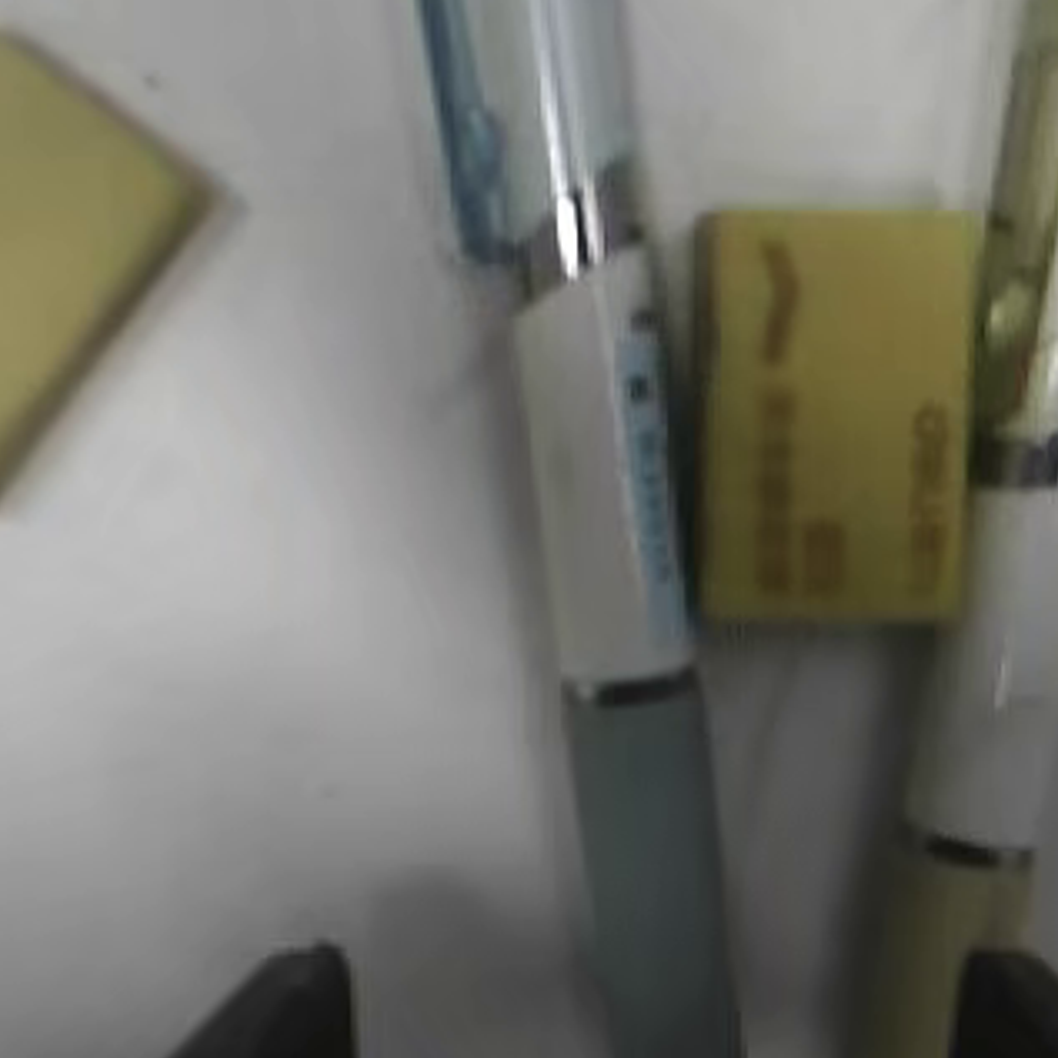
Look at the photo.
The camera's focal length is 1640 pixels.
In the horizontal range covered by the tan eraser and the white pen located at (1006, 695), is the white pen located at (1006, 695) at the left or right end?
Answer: right
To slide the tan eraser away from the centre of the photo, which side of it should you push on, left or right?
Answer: left
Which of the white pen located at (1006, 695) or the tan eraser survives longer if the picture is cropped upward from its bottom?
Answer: the tan eraser
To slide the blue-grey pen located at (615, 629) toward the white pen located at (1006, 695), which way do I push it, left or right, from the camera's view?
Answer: right
